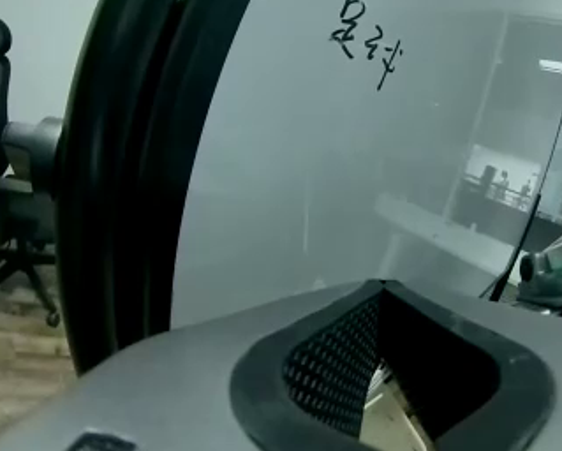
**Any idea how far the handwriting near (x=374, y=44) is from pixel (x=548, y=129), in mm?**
Around 791 mm

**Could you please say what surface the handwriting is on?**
On a pale, glossy panel

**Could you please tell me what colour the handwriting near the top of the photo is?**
The handwriting is black.

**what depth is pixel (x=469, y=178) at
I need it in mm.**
Around 225 mm

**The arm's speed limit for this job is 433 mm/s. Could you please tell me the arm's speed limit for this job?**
433 mm/s

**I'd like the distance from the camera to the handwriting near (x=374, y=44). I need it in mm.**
Around 99 mm

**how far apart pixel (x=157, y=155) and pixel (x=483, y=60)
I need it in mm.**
Around 242 mm

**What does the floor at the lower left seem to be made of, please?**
The floor seems to be made of wood or a wood-look material.

